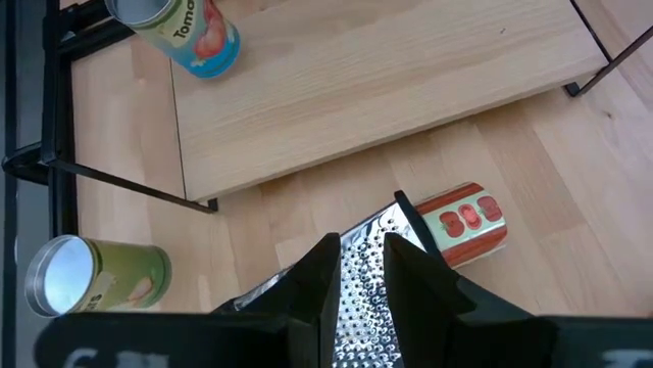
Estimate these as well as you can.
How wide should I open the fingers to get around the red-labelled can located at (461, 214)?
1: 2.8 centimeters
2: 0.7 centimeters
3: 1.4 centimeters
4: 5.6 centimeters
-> 4
